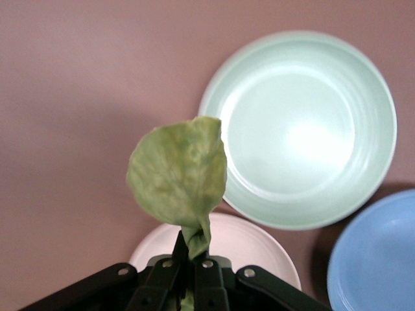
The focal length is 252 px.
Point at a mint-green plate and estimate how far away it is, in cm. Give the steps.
Pixel: (298, 126)
Edges: (273, 35), (330, 224)
Apparent span = sqrt((330 - 273)^2 + (224 - 35)^2) = 197 px
True span: about 20.2 cm
Distance = focal length * true span / apparent span = 252 * 20.2 / 197 = 25.8 cm
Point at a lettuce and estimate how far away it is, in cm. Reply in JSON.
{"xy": [177, 177], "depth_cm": 13.2}
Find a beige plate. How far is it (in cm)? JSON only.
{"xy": [246, 243], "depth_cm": 28.5}
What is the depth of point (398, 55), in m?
0.26
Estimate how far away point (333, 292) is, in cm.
26.9
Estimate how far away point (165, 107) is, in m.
0.28
